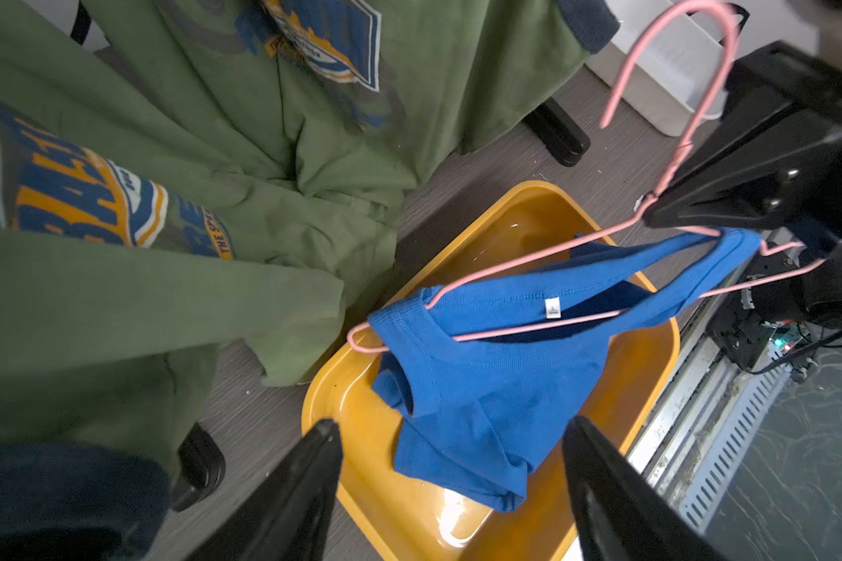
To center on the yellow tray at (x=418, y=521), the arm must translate left.
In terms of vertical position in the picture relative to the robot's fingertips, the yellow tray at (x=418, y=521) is further down.
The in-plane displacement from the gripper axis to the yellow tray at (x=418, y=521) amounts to 2.7 centimetres to the left and 28.4 centimetres down.
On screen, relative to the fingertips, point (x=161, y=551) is lower.
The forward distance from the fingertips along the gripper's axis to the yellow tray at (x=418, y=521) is 11.8 centimetres.
